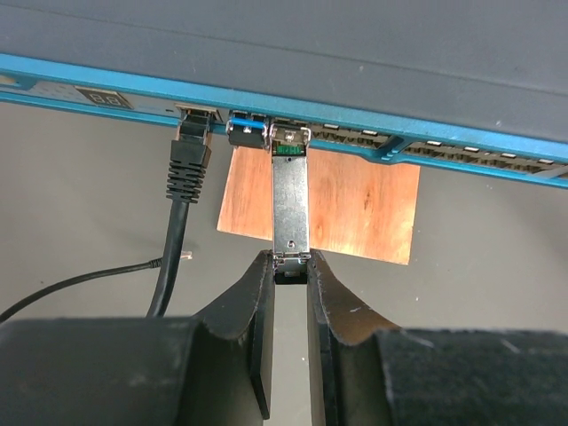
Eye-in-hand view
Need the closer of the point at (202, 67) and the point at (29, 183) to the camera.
From the camera's viewpoint, the closer of the point at (202, 67) and the point at (29, 183) is the point at (202, 67).
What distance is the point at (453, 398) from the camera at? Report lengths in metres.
The photo places the point at (453, 398) at a depth of 0.030 meters.
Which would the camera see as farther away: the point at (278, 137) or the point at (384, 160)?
Of the point at (278, 137) and the point at (384, 160), the camera is farther from the point at (384, 160).
